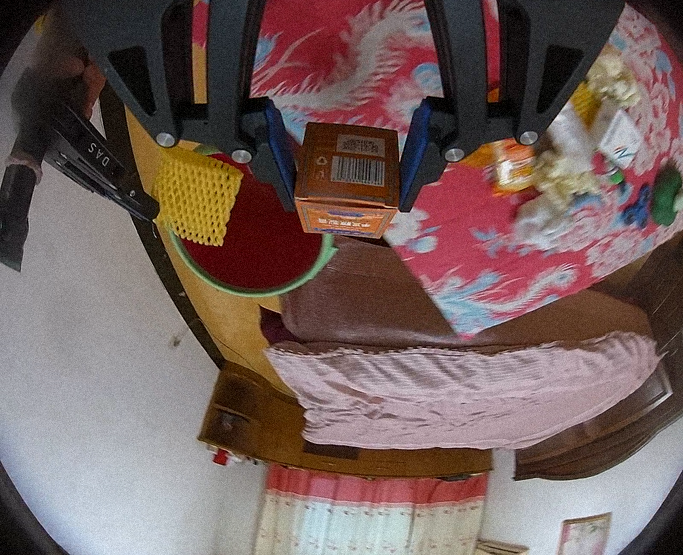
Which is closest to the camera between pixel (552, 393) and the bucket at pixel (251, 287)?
The bucket at pixel (251, 287)
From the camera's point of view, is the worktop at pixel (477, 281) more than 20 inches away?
No
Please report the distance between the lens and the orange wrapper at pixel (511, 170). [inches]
About 7.0 inches
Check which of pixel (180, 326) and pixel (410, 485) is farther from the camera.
Pixel (410, 485)
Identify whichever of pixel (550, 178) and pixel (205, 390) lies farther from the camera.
Pixel (205, 390)
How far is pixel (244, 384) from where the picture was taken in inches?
About 87.9 inches
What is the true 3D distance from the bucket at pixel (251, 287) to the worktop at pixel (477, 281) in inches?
About 13.0 inches
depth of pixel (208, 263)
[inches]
About 15.1 inches
